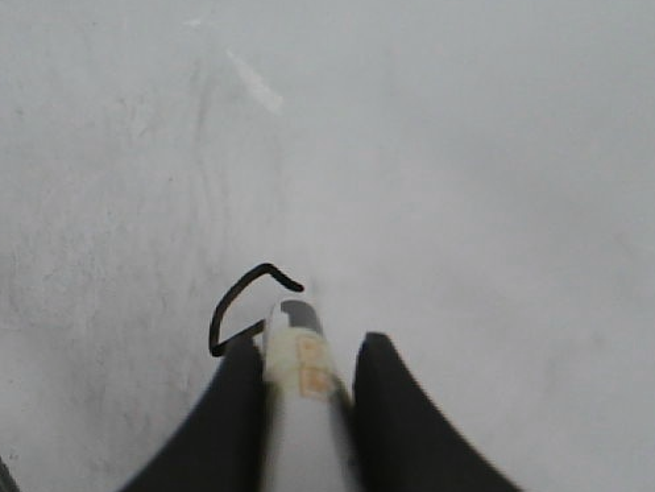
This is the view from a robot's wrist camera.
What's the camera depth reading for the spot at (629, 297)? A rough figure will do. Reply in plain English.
The image puts the spot at (629, 297) at a depth of 17 centimetres.
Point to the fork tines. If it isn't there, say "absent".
absent
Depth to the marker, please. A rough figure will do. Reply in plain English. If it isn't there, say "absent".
The depth at the marker is 9 centimetres.
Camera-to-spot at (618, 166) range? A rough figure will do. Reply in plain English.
The distance between the lens and the spot at (618, 166) is 17 centimetres.
